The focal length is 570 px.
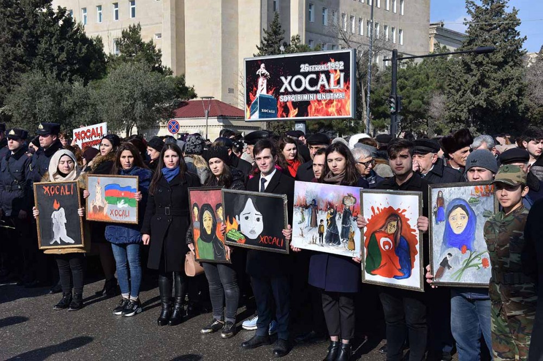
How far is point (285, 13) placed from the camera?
64.6 metres

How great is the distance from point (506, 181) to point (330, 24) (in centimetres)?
6976

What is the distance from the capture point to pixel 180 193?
6.57 m

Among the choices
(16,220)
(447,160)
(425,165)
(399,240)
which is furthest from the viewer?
(16,220)

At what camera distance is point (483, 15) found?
48.1 metres

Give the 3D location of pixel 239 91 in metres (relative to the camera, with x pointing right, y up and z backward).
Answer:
(-3.45, 9.55, -61.25)

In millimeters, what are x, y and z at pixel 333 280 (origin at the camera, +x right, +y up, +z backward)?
(565, -918, -5250)

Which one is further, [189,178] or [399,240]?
[189,178]

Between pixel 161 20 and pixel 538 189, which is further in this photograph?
pixel 161 20

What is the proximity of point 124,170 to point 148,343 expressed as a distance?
222 centimetres

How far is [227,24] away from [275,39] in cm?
772

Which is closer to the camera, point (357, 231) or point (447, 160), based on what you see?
point (357, 231)

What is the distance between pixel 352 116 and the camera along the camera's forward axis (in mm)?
23016

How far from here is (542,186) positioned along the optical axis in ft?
17.6

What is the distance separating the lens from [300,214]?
5.41 metres

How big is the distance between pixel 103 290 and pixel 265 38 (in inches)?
1982

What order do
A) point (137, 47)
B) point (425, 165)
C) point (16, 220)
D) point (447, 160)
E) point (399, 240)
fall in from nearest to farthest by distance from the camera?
1. point (399, 240)
2. point (425, 165)
3. point (447, 160)
4. point (16, 220)
5. point (137, 47)

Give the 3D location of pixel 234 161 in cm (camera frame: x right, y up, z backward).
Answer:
(-52, 26, -808)

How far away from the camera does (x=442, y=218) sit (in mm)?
4578

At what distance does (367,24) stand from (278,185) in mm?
76070

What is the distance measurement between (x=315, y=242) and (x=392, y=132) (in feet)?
60.9

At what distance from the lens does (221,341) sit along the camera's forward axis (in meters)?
6.14

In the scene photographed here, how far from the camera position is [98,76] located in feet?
183
